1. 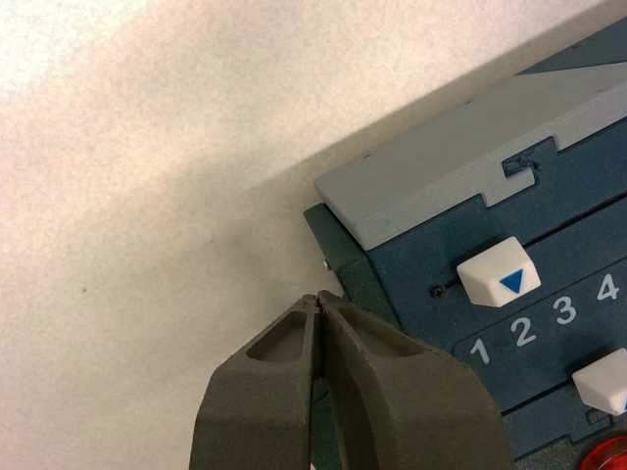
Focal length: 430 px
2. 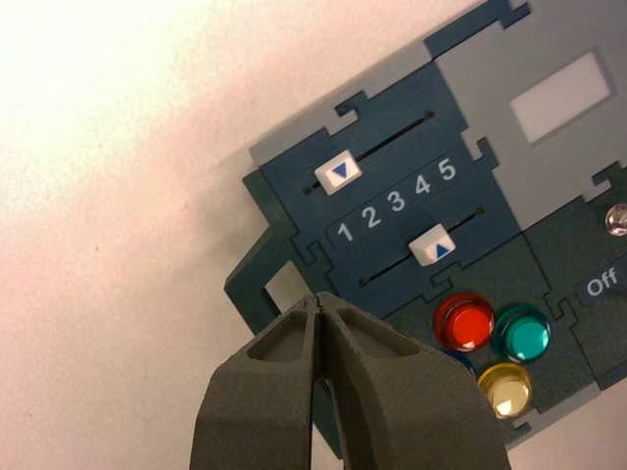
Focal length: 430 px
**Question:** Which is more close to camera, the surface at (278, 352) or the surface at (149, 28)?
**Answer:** the surface at (278, 352)

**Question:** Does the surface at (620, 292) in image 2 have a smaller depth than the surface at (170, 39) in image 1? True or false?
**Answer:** false

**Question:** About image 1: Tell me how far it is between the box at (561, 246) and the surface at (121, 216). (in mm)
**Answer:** 174 millimeters

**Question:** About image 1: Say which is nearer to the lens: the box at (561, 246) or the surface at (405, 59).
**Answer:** the box at (561, 246)

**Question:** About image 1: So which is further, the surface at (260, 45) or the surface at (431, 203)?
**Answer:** the surface at (260, 45)

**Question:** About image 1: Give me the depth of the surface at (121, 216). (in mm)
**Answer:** 192 millimeters

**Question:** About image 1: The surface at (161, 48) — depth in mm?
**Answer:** 176 millimeters

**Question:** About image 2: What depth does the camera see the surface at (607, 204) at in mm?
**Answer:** 230 millimeters

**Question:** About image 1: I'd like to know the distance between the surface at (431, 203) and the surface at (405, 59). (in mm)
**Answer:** 100 millimeters

